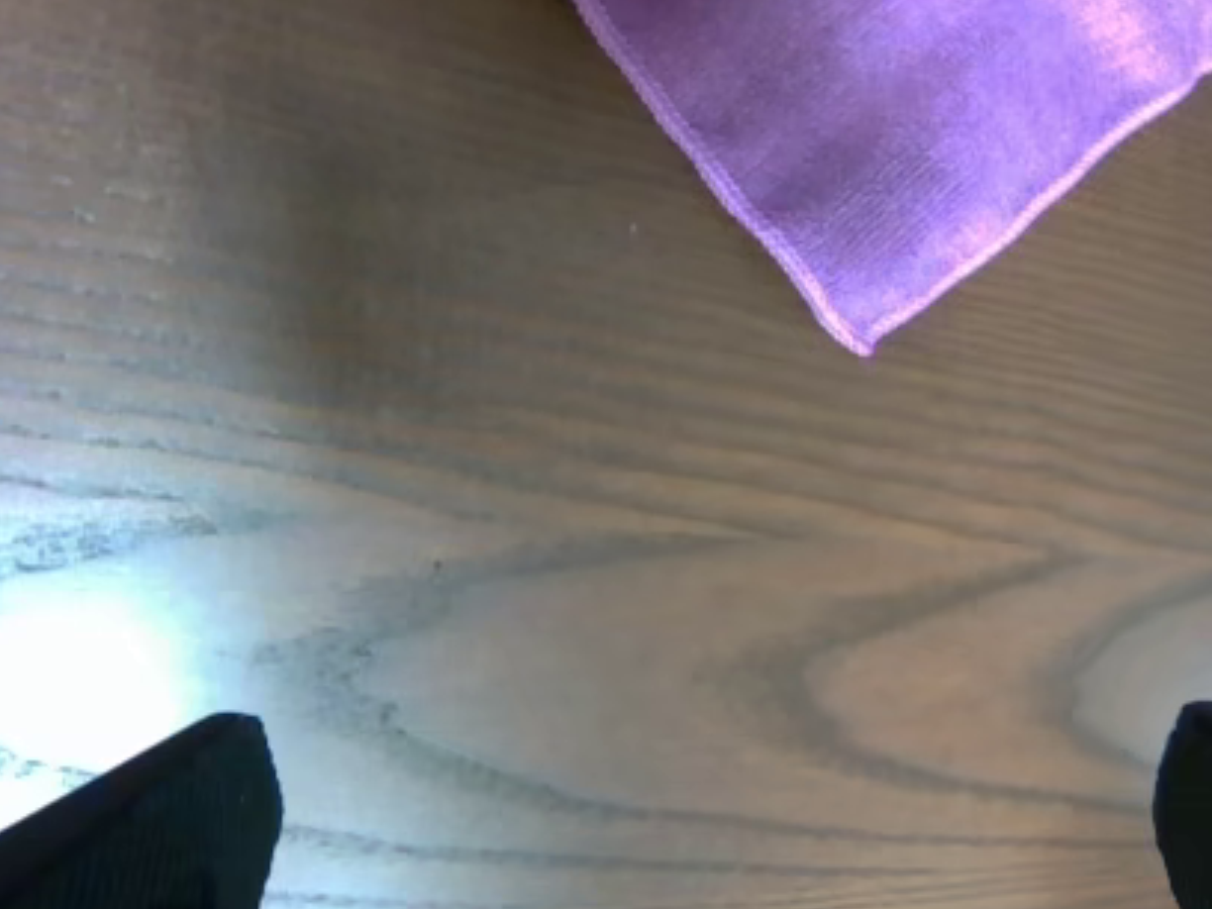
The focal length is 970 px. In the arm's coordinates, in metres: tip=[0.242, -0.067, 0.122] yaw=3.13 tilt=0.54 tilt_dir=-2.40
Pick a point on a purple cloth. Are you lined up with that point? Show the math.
Purple cloth: at (892, 43)
Going straight down, the gripper lands at: (458, 510)
Gap right in the picture ≈ 0.109 m
Gap up in the picture ≈ 0.113 m
Picture right, in the arm's axes = (cos(yaw), sin(yaw)) = (cos(3.13), sin(3.13)) = (-1.000, 0.012)
Picture up, in the arm's axes = (-sin(yaw), cos(yaw)) = (-0.012, -1.000)
Move = gap right · picture right + gap up · picture up = 0.109 · (-1.000, 0.012) + 0.113 · (-0.012, -1.000) = (-0.110, -0.112) m
Target = tip + move = (0.242, -0.067) + (-0.110, -0.112) = (0.132, -0.179) m
Distance to move = √((-0.110)² + (-0.112)²) = 0.157 m
Lined up (within 0.02 m)? 0.157 ≥ 0.02, so no
